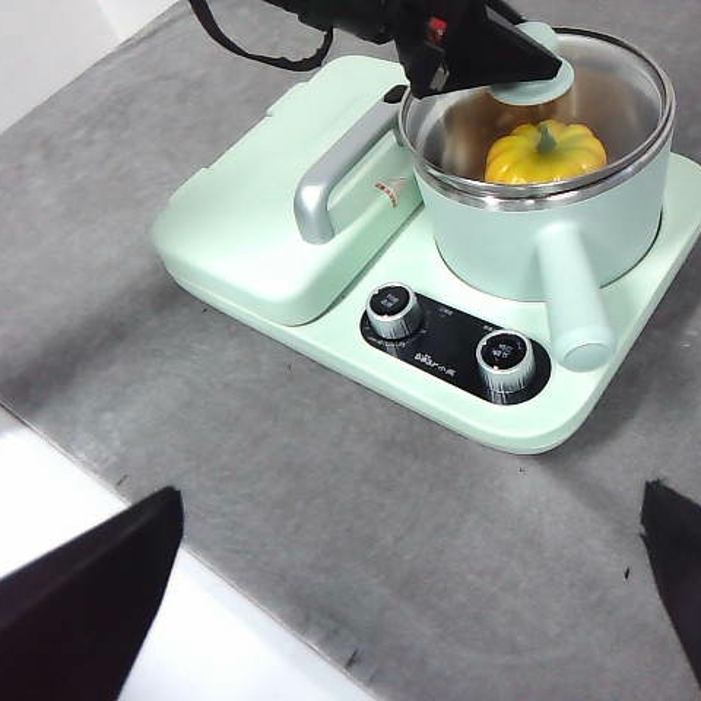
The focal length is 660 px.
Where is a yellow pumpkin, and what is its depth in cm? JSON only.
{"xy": [544, 152], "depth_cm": 42.5}
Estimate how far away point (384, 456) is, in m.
0.441
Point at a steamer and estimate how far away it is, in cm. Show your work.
Pixel: (546, 241)
Edges: (443, 256), (666, 163)
Apparent size = √((666 - 443)² + (256 - 163)²) = 242 px
Real size ≈ 14.3 cm
Distance = focal length × real size / apparent size = 660 × 14.3 / 242 = 39.0 cm
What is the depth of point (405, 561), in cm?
39.5
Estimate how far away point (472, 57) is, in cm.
36.6
